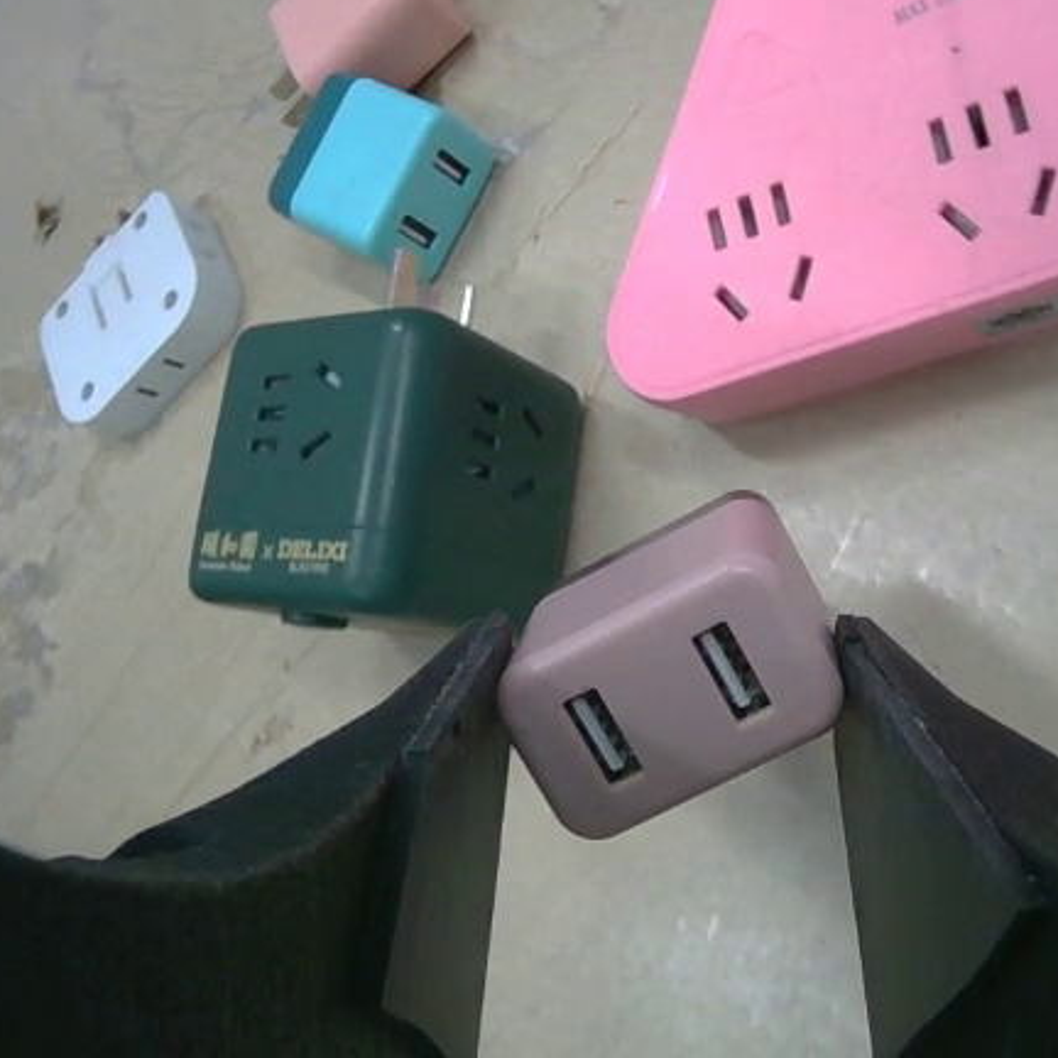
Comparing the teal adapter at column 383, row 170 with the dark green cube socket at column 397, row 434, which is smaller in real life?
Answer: teal adapter
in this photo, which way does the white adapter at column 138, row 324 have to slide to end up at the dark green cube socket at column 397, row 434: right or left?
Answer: right
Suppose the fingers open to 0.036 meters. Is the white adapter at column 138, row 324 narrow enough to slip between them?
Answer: No.
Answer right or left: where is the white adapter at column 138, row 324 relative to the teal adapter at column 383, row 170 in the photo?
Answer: left
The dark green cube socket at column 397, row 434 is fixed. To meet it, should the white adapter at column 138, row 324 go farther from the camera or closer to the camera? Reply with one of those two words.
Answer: closer
